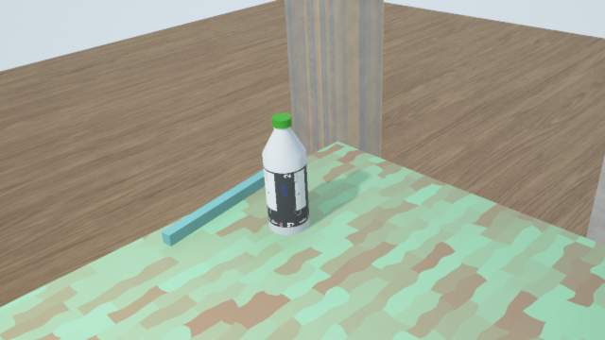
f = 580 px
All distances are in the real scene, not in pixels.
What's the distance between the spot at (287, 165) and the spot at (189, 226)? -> 0.20 m
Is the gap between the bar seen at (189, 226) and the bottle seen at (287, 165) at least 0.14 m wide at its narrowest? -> no
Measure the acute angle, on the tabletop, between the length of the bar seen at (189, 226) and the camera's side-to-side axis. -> 52 deg
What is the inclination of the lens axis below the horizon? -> 29 deg
